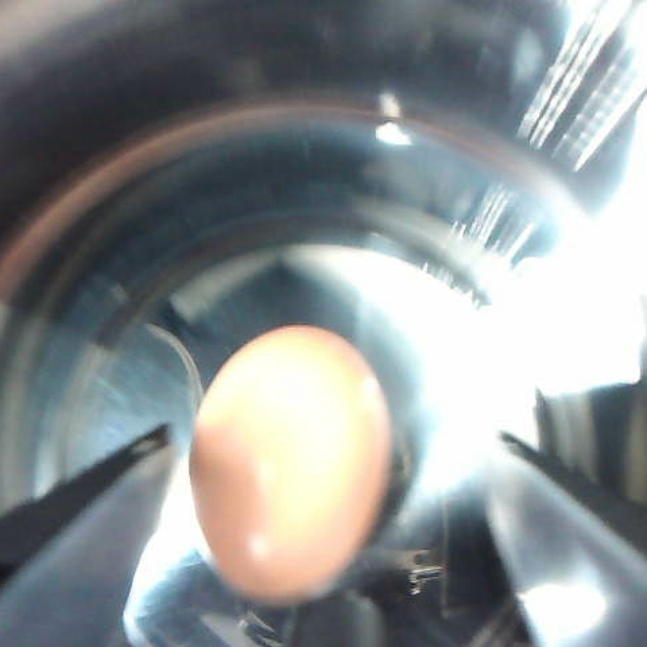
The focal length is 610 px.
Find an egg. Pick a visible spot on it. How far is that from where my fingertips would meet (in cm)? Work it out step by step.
Where the fingertips would meet: pixel (329, 438), depth ≈ 13.4 cm
Egg: pixel (290, 452), depth ≈ 12.4 cm
Ahead = object depth - fingertip depth = 12.4 - 13.4 = -1.0 cm
Right of the fingertips ≈ -0.8 cm
Down from the fingertips ≈ 0.1 cm
Total distance = sqrt(ahead^2 + right^2 + down^2) = sqrt((-1.0)^2 + (-0.8)^2 + 0.1^2) = 1.3 cm
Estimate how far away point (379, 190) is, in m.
0.18
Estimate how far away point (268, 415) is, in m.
0.13
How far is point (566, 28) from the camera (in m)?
0.14
